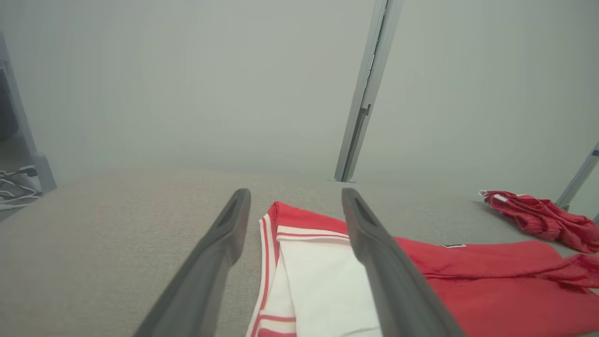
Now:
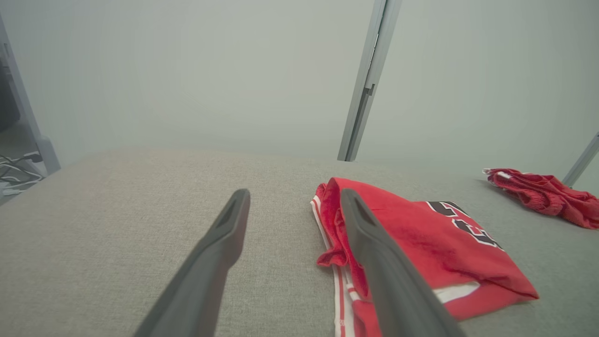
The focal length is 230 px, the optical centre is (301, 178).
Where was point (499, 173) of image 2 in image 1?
[495, 196]
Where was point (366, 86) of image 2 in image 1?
[362, 105]
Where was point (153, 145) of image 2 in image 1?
[149, 163]
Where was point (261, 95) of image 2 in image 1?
[258, 114]
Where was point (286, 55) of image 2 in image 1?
[284, 76]
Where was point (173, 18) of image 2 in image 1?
[173, 40]
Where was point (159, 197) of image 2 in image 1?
[151, 224]
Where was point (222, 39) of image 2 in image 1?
[221, 61]
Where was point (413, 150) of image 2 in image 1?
[410, 169]
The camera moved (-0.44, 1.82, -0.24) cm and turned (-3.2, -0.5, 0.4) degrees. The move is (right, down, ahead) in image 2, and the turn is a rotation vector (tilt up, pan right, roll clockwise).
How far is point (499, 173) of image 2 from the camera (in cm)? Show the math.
Same point in image 1: (495, 196)
Lens distortion: small
With the camera's turn undone = (495, 196) rotated by (3.2, 0.5, -0.4) degrees = (498, 182)
Disparity in y = 182 - 173 = 9 px, too small to triangulate
Depth ~ 45.5 cm
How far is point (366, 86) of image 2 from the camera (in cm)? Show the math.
Same point in image 1: (362, 105)
Lens distortion: small
With the camera's turn undone = (362, 105) rotated by (3.2, 0.5, -0.4) degrees = (365, 90)
Disparity in y = 90 - 86 = 4 px, too small to triangulate
Depth ~ 70.3 cm
